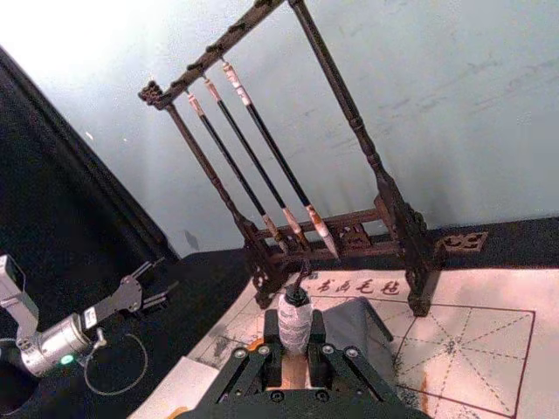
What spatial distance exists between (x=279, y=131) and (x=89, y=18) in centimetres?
46.3

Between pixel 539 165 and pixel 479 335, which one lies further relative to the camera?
pixel 539 165

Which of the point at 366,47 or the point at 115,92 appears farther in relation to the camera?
the point at 115,92

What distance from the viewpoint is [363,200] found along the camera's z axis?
1.747 ft

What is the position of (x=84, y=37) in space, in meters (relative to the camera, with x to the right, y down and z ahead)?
(-0.405, -0.361, 0.715)

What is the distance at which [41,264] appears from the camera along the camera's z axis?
3.014ft

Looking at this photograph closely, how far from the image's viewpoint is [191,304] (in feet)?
2.362

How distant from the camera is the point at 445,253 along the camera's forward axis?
408 mm

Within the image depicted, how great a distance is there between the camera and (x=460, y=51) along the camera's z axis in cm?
34.2

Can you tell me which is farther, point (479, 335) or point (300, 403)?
point (479, 335)

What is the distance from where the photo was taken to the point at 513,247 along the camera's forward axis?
36.7cm

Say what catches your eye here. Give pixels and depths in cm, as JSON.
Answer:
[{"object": "whitish end cap", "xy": [296, 324], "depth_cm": 13.2}]

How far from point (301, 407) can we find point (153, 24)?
64.5 cm

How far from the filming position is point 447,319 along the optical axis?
0.333 m

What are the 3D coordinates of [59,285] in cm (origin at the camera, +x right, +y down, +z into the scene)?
(-59.8, 20.7, 93.7)

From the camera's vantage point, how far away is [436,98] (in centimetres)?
38.1

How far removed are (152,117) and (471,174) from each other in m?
0.629

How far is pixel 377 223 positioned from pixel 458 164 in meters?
0.155
